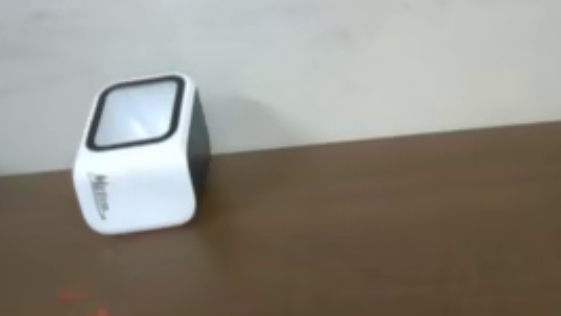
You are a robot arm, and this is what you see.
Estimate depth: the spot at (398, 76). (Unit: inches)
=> 23.9 in
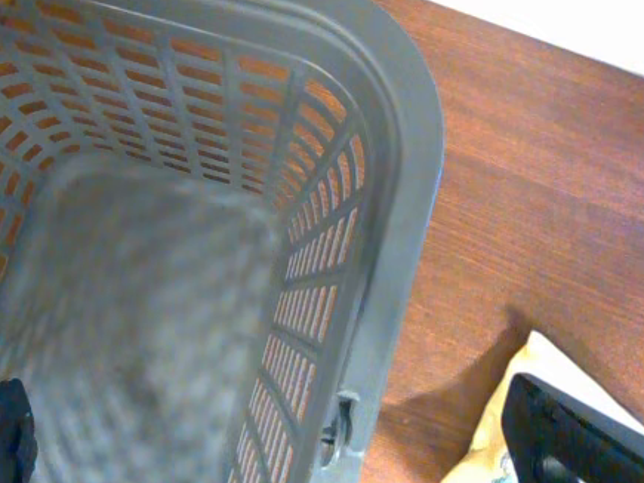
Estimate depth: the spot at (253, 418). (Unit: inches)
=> 14.5 in
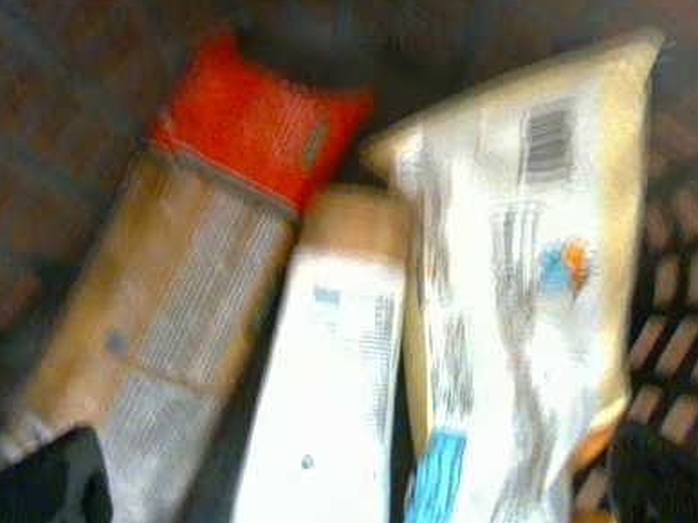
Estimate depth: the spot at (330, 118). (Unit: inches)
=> 10.2 in
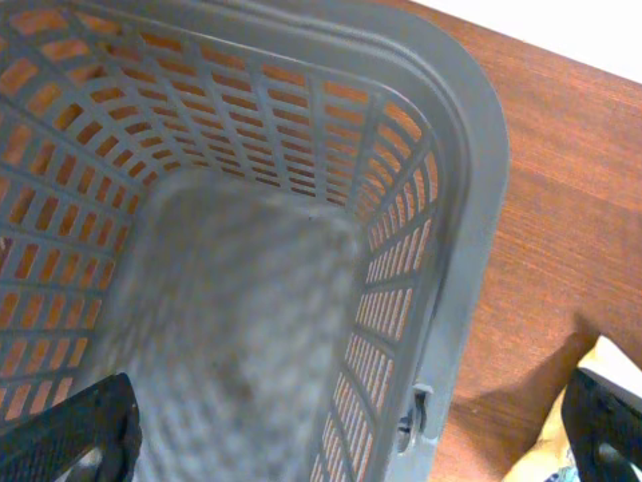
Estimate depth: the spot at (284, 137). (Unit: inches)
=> 12.3 in
